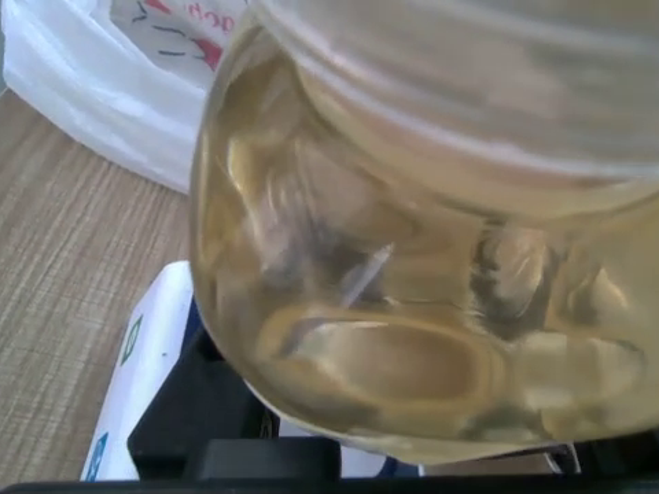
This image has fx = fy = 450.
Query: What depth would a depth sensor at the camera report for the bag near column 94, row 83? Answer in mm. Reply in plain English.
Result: Estimated at 225 millimeters.
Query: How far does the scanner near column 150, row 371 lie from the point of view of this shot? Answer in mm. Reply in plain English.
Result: About 153 millimeters from the camera.
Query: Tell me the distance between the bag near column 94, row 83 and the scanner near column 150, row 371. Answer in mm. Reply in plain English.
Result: Straight line: 150 millimeters.
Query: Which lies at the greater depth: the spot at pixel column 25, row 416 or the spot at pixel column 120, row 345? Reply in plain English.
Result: The spot at pixel column 120, row 345.
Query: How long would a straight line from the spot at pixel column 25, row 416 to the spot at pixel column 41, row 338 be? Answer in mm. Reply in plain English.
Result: Estimated: 32 millimeters.
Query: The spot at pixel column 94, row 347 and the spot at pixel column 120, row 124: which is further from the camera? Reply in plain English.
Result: The spot at pixel column 120, row 124 is further away.
